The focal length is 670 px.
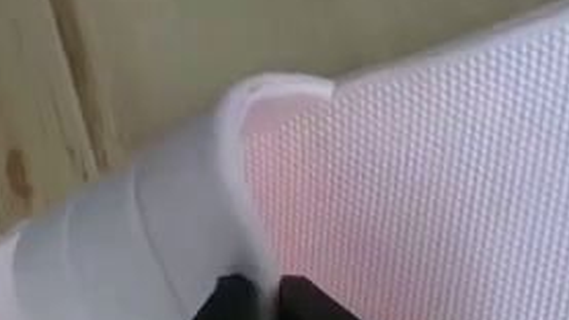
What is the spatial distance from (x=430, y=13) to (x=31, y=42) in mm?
240

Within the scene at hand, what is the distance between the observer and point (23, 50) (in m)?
0.41

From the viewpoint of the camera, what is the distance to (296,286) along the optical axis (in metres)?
0.10

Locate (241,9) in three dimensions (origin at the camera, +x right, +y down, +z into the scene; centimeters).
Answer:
(-2.3, -7.7, 34.7)

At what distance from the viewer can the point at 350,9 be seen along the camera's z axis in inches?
12.80

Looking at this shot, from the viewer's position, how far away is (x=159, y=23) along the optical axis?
367mm

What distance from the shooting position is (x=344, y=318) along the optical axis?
0.293ft

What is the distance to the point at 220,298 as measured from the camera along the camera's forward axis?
0.311 ft

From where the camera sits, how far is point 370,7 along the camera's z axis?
321mm

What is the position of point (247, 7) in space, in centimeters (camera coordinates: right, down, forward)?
(-2.0, -7.8, 34.6)

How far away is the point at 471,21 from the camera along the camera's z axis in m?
0.30

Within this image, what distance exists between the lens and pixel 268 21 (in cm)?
34.2

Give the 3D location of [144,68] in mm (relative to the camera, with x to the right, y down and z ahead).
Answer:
(-80, -51, 374)
